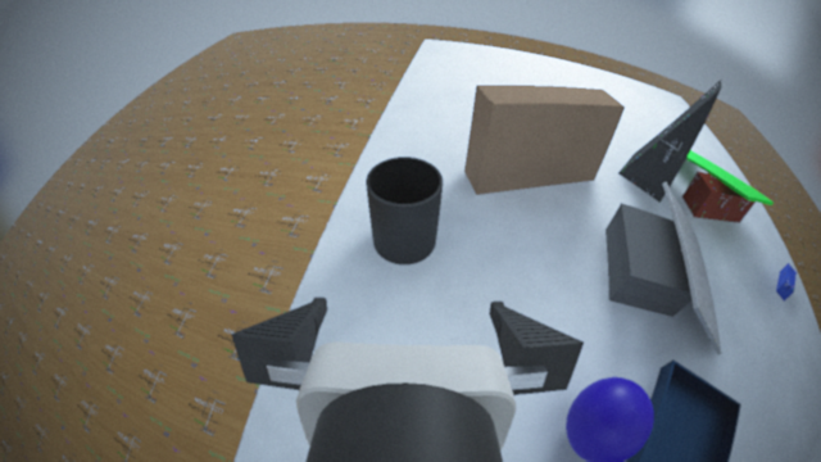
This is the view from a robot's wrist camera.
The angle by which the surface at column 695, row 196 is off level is 90 degrees.
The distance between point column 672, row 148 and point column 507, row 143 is 242 mm.
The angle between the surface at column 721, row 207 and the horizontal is 90 degrees.
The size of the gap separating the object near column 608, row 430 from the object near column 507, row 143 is 238 mm.
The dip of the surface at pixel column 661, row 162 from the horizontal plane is 90 degrees.
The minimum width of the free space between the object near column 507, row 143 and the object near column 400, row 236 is 73 mm.
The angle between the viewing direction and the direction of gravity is 41 degrees.
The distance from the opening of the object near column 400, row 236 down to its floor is 75 mm.
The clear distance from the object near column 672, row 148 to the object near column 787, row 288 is 250 mm.
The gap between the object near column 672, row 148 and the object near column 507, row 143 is 56 mm.
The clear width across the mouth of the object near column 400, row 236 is 60 mm.
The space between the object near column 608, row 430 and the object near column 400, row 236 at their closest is 181 mm.
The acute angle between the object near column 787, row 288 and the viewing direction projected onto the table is 58 degrees.
